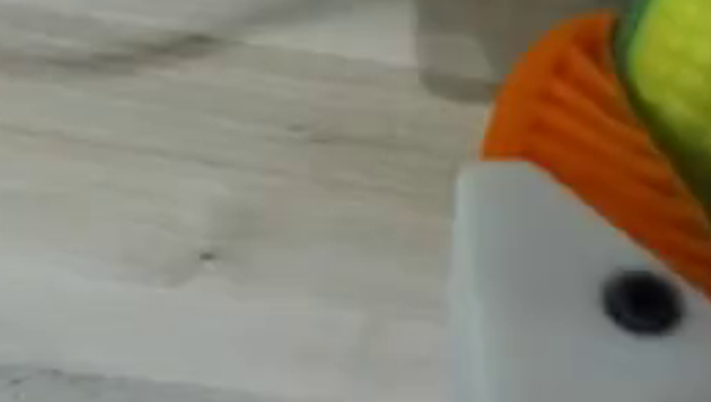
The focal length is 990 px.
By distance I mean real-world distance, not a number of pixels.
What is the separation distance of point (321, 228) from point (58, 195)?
62mm

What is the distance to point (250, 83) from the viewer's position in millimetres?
220

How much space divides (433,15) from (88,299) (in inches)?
4.71

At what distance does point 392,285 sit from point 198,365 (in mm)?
60

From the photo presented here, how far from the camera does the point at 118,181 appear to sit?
9.42 inches

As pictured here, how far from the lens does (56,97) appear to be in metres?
0.226

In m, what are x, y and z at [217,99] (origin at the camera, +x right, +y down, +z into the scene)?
(-0.030, -0.023, 0.223)

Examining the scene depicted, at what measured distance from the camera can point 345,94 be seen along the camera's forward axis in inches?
8.61

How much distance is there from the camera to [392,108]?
220 mm

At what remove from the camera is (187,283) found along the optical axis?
257 mm

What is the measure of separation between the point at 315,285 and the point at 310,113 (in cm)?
5.1

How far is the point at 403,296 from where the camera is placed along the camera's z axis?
0.831 ft

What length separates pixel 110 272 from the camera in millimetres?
257

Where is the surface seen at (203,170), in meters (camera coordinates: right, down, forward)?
(-0.035, -0.007, 0.235)

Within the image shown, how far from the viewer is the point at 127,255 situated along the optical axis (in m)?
0.253

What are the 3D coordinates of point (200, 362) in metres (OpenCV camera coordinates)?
(-0.040, 0.042, 0.273)
